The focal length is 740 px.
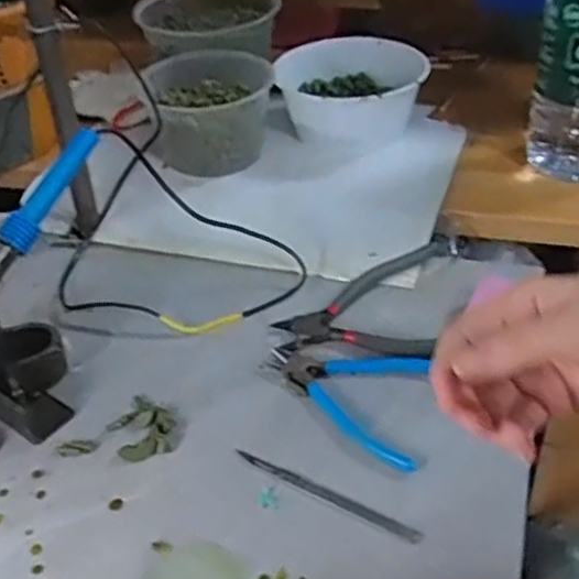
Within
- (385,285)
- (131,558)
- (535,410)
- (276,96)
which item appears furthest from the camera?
(276,96)

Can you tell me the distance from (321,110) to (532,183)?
9.35 inches

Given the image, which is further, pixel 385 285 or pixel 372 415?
pixel 385 285

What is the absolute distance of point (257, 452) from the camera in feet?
1.723

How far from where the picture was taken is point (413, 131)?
33.84 inches

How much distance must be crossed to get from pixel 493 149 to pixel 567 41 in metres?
0.164

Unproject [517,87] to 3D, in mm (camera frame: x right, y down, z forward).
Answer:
(290, -256, 948)

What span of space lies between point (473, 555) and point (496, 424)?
0.406 feet

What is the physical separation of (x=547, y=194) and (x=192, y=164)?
377 millimetres

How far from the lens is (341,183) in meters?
0.788

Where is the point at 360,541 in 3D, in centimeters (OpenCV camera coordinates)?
(4.4, 15.8, 46.0)

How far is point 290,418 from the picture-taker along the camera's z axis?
549mm

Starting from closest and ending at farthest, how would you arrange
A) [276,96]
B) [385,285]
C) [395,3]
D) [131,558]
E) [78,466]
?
1. [131,558]
2. [78,466]
3. [385,285]
4. [276,96]
5. [395,3]

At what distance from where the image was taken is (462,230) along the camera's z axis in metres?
0.756

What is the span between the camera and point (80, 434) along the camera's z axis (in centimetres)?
55.4

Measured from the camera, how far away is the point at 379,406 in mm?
544

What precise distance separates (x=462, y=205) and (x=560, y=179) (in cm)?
10.6

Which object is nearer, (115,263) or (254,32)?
(115,263)

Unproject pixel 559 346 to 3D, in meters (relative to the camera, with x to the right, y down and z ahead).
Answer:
(0.127, 0.027, 0.346)

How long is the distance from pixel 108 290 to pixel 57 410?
158 millimetres

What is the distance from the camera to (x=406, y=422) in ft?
1.722

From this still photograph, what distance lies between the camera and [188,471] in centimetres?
51.4

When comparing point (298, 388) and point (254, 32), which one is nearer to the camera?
point (298, 388)
